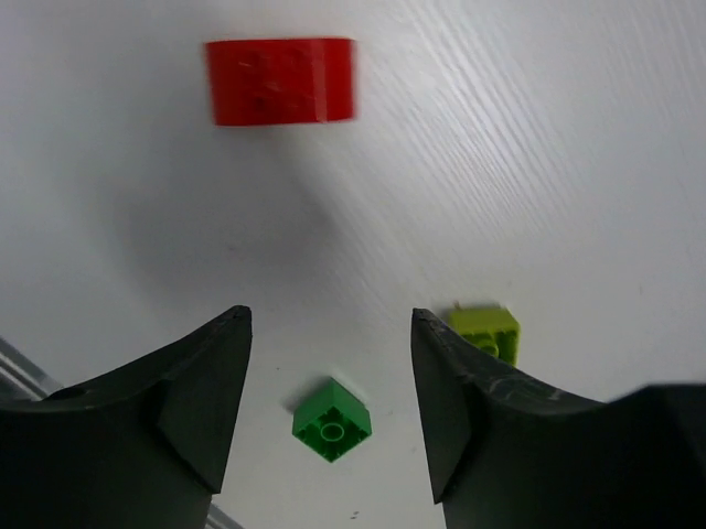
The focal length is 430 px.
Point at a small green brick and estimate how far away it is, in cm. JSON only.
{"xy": [332, 421], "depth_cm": 23.5}
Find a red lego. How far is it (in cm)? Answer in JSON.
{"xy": [280, 82], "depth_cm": 16.9}
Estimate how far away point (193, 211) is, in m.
0.206
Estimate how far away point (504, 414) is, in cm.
6.2
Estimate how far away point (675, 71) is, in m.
0.191
